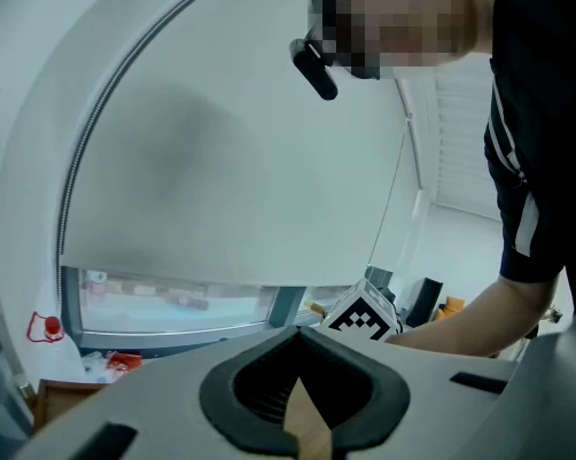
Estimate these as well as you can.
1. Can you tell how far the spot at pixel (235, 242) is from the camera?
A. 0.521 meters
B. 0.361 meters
A
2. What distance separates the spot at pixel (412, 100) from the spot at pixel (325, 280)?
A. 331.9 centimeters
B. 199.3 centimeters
B
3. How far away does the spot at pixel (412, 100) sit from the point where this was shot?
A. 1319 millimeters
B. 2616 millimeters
A
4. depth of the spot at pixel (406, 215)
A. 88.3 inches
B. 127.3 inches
A
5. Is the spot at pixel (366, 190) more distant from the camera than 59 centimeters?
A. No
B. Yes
B
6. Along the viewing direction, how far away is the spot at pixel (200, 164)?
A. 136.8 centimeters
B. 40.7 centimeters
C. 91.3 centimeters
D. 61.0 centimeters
B
